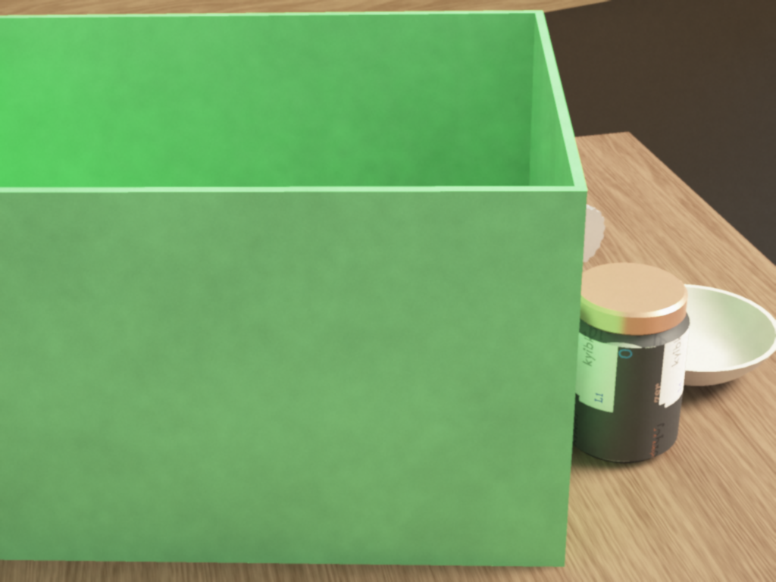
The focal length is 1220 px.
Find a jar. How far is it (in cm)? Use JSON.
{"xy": [630, 362], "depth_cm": 69.7}
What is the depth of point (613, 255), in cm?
98.2
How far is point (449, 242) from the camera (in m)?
0.569
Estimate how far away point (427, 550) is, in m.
0.656
